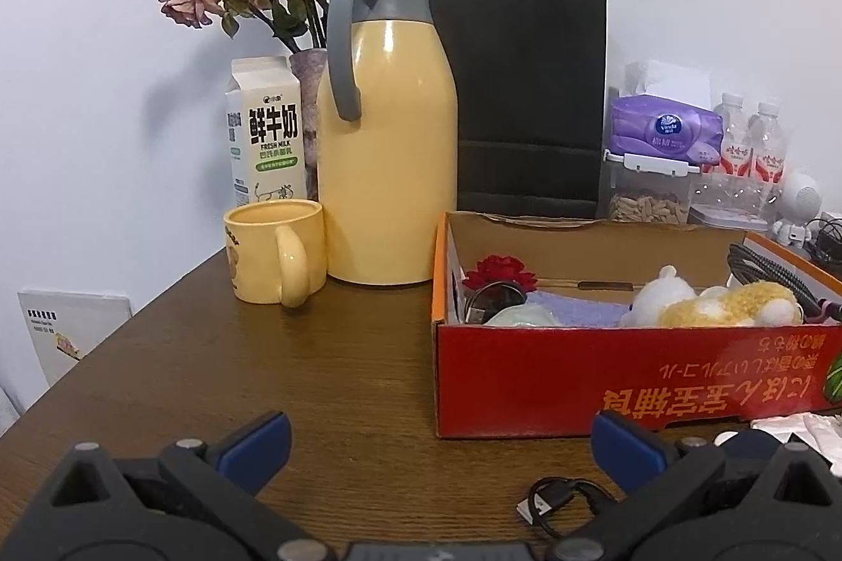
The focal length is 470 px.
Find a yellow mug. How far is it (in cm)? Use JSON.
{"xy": [275, 245], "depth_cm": 38.1}
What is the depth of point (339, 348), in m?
0.344
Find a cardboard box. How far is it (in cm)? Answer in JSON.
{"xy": [504, 382], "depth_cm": 23.0}
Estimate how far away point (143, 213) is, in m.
0.714
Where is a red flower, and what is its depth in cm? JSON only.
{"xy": [497, 268], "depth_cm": 40.0}
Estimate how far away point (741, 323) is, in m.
0.236
